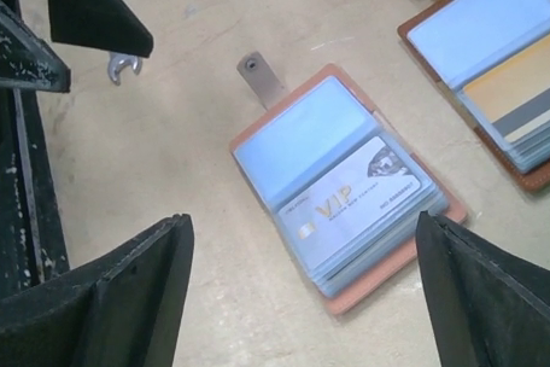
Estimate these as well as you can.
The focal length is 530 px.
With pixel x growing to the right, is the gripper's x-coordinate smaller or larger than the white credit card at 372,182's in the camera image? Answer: smaller
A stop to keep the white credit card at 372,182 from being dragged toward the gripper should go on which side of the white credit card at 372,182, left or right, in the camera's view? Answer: left
